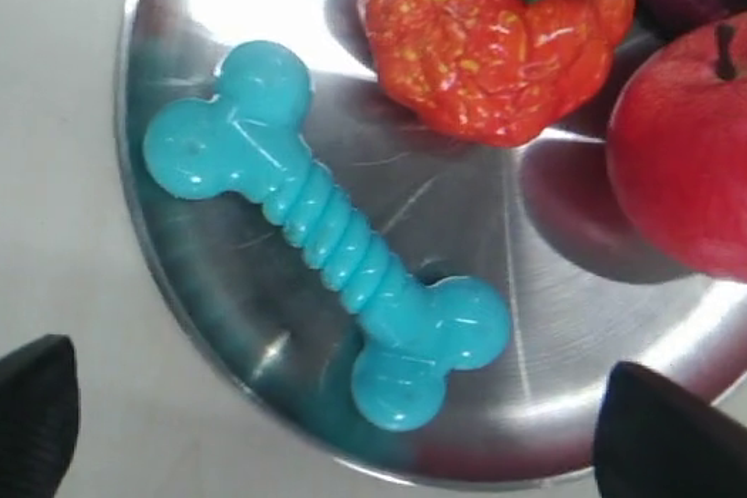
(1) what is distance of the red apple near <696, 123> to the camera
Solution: Estimated at 20 cm.
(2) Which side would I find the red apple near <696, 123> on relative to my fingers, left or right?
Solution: I'd say right.
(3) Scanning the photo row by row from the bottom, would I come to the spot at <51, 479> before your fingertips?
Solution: Yes.
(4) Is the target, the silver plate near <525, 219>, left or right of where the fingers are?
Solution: From what I can see, right.
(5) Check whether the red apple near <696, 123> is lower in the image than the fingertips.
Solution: No.
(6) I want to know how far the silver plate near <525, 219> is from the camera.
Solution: Roughly 26 cm.
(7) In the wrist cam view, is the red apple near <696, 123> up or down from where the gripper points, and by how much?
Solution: 3 cm up in the tool frame.
